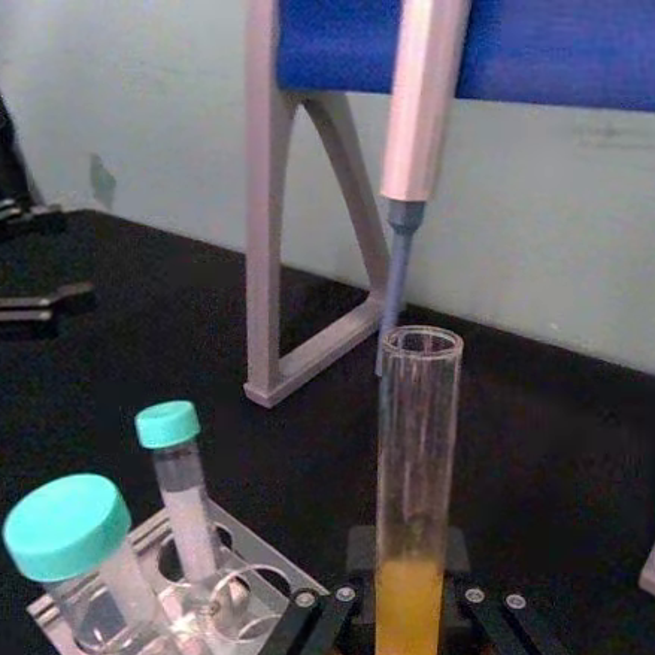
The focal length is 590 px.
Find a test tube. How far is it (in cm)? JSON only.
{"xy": [414, 439], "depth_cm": 12.0}
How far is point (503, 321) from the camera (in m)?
0.478
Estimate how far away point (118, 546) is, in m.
0.188
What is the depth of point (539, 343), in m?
0.457
